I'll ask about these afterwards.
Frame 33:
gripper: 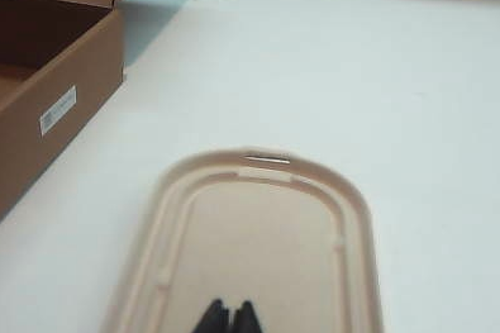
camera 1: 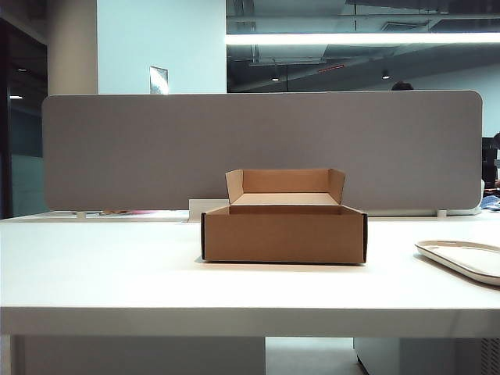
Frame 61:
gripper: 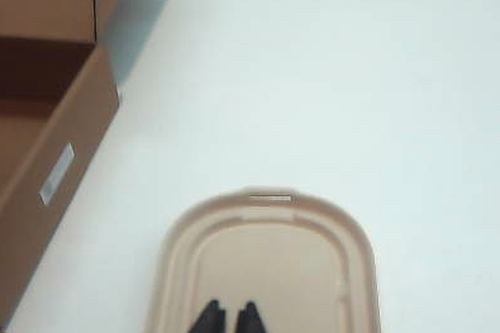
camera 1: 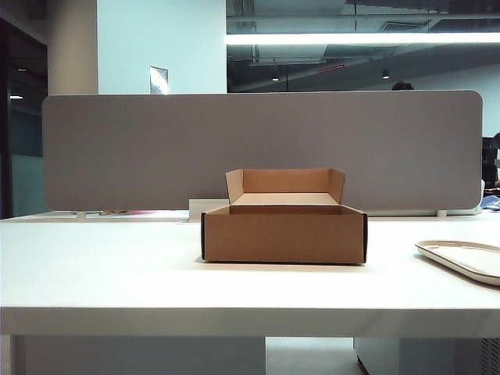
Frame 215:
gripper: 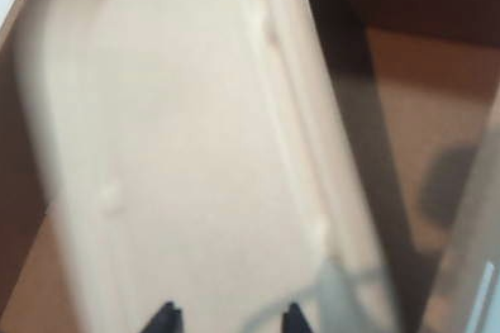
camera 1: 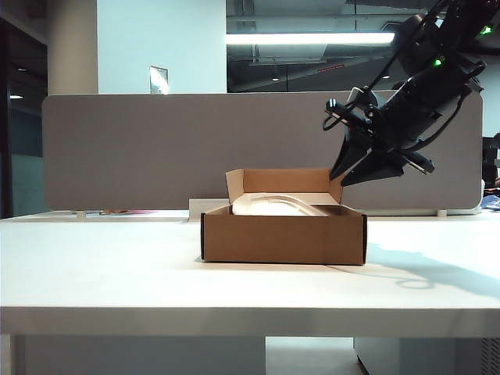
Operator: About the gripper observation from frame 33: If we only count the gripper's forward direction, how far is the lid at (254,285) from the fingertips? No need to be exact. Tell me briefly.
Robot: 14 cm more.
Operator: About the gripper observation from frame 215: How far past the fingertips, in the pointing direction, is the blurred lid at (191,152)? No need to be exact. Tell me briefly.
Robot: 10 cm from the fingertips.
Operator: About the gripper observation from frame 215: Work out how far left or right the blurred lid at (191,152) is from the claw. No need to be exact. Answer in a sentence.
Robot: It's 3 cm to the left.
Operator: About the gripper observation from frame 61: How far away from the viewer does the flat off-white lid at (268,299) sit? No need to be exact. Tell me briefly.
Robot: Depth: 32 cm.
